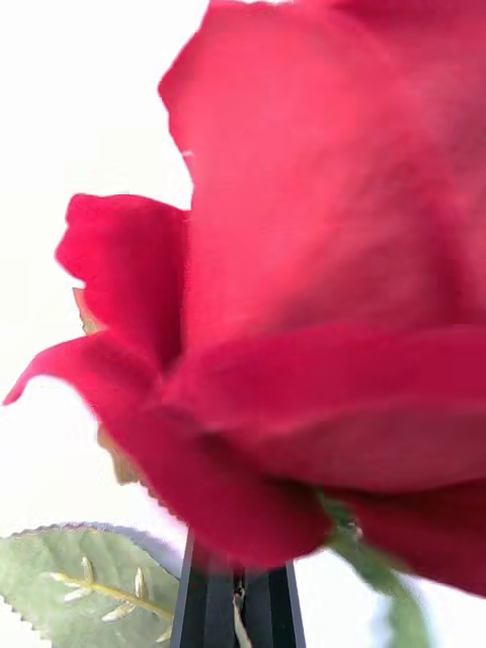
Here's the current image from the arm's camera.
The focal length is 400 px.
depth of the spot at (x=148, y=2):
3.9 inches
